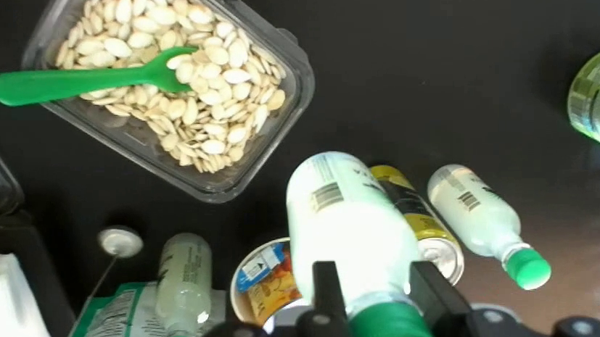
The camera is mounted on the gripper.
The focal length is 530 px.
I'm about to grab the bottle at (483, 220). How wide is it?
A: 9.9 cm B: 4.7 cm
B: 4.7 cm
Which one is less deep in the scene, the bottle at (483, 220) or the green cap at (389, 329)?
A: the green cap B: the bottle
A: the green cap
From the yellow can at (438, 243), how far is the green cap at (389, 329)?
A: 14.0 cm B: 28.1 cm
B: 28.1 cm
